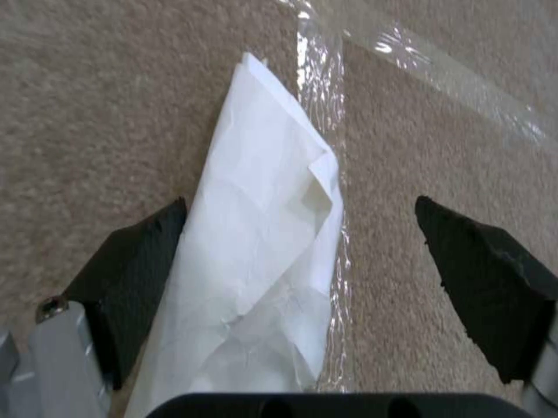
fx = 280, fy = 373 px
Input: Is the separation between point 156,127 and the camera under 70 millimeters? True or false?
Output: false
Input: Estimate how far from the lens point 185,75 is. Use millimeters. No need to be exact.
Output: Close to 170 millimeters.
Input: Let me check the distance from point 82,229 to point 449,37. Use millimeters. No need to be exact.
Output: About 376 millimeters.
Input: Is point 449,37 or point 279,110 the nearer one?
Output: Closer: point 279,110
Input: What distance separates point 185,75 from point 517,40 (millimeters)? No need to be exact.
Output: approx 472 millimeters
Input: What depth would a depth sensor at the camera report for point 517,40 (millimeters)? No need to be exact.
Output: It's 401 millimeters away.
Input: Please report the distance between the lens and point 82,229. Use millimeters. No need to be exact.
Output: Roughly 131 millimeters from the viewpoint.
Input: Depth reading at point 121,100 (millimeters)? No need to be exact.
Output: I'd estimate 151 millimeters.
